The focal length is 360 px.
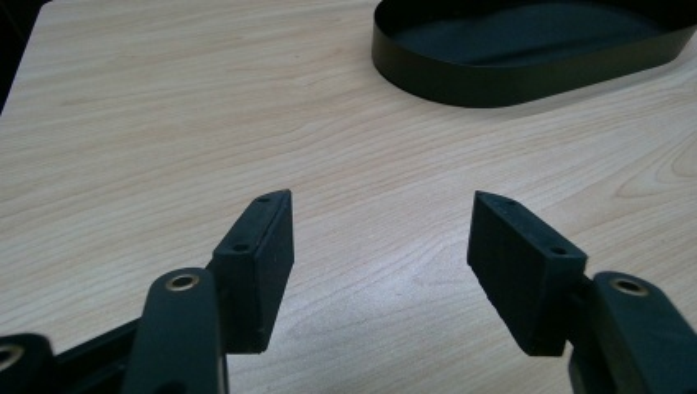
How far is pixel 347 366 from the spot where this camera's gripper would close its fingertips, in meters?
0.062

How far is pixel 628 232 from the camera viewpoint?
6.99 inches

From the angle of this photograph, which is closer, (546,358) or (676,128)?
(546,358)

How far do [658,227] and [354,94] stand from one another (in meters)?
0.196

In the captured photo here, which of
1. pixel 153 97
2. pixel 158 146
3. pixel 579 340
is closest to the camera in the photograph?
pixel 579 340

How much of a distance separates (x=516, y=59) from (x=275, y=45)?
0.207 meters

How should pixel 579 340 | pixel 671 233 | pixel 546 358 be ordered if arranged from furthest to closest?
pixel 671 233 → pixel 546 358 → pixel 579 340

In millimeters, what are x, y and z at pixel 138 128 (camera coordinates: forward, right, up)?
(234, -139, 45)

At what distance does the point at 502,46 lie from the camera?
31.1 centimetres

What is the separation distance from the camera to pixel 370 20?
13.85 inches

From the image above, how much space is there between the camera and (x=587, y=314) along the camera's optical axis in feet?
0.219

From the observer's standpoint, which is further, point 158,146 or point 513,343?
point 158,146

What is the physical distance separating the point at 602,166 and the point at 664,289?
0.080 meters

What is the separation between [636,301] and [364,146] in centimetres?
17.4

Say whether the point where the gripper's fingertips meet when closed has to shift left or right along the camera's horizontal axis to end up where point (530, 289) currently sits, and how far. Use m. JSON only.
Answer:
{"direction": "right", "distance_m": 0.029}

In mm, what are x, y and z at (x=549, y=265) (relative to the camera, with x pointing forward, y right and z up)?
(70, 39, -13)

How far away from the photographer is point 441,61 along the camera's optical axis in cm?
23.5

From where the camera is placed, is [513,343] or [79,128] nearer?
[513,343]

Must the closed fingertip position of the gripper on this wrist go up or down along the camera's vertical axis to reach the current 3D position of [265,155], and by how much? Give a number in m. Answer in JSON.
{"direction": "up", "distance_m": 0.033}

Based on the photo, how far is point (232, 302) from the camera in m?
0.073

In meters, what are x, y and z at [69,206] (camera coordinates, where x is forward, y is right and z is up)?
(0.190, -0.149, -0.005)

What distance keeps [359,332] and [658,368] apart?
0.356 feet

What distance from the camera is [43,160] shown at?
0.214 metres

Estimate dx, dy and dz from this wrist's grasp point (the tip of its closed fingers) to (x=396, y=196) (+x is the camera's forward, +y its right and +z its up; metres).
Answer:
(0.081, 0.017, 0.008)

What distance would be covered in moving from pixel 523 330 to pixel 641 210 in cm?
16.2

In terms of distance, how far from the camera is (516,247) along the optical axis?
0.080 meters

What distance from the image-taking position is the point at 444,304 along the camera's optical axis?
0.153m
